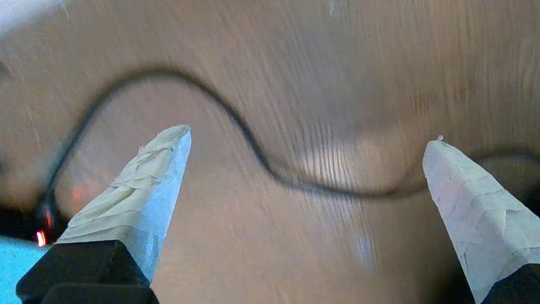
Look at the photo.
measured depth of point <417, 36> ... 13 inches
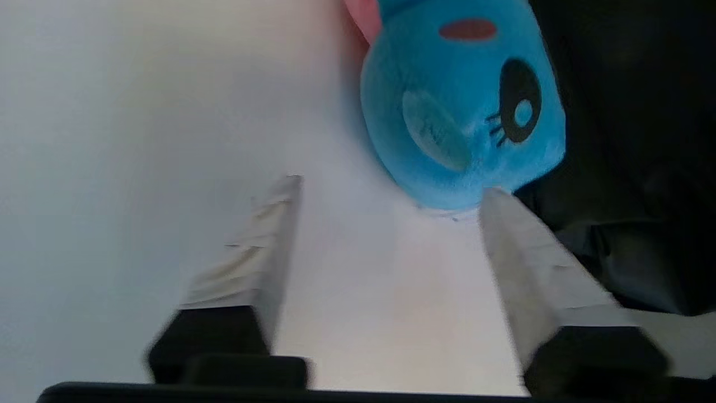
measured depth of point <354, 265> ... 8 inches
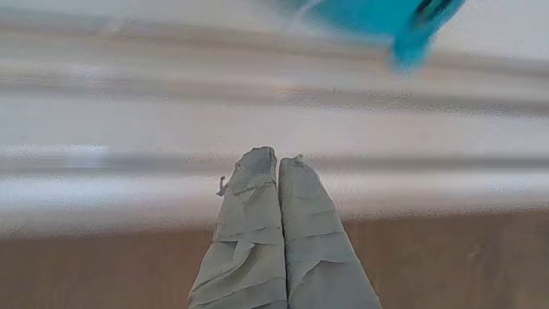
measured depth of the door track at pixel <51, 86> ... 9 inches
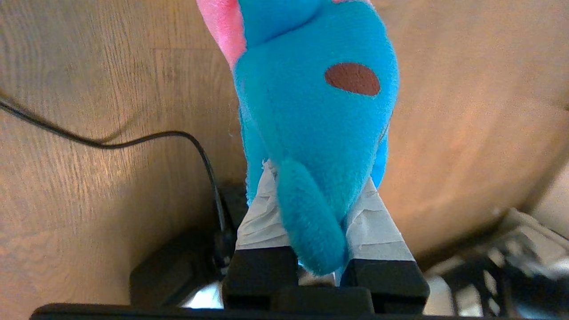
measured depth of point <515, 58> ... 44 inches
